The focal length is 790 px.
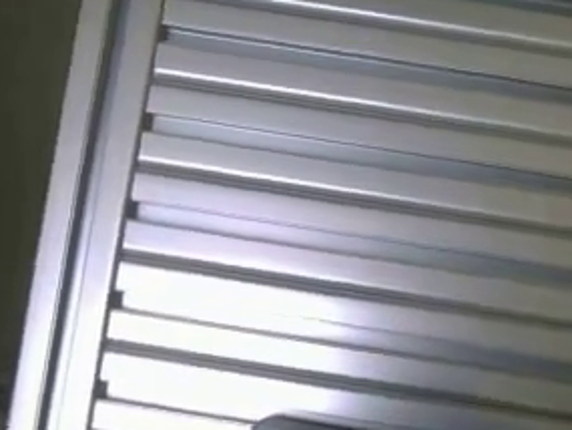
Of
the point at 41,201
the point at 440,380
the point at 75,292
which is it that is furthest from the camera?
the point at 41,201

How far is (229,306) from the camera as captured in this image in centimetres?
34.4

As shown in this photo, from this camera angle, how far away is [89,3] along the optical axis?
1.209ft

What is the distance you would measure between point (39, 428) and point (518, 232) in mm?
226

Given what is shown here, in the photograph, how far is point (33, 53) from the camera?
127.8 cm

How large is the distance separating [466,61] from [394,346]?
129 mm

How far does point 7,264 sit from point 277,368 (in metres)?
0.980

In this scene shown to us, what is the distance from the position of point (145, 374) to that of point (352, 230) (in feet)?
0.360

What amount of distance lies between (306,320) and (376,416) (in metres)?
0.051

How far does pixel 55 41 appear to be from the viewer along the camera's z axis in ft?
4.194

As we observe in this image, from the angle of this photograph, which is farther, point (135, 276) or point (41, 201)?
point (41, 201)

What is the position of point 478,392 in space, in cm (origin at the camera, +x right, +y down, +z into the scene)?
(8.3, 7.6, 33.0)

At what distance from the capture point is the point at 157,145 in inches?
14.09

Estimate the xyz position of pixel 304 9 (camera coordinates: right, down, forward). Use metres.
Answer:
(0.008, -0.091, 0.365)

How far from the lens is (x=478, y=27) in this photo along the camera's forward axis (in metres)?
0.357

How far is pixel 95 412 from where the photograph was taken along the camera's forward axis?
0.341 meters

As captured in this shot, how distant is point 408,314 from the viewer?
0.337 m

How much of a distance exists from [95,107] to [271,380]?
0.145 meters

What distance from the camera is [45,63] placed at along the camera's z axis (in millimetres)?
1273

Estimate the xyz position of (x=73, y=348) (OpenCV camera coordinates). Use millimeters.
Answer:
(-93, 59, 345)

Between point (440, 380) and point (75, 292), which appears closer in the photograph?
point (440, 380)

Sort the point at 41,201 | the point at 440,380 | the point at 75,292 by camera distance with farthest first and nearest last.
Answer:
the point at 41,201, the point at 75,292, the point at 440,380
